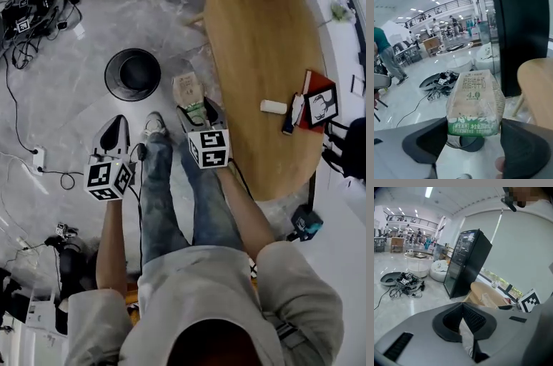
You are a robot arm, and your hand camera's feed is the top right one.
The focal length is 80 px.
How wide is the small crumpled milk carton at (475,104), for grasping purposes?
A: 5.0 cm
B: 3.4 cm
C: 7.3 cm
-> C
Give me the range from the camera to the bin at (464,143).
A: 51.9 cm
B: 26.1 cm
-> A
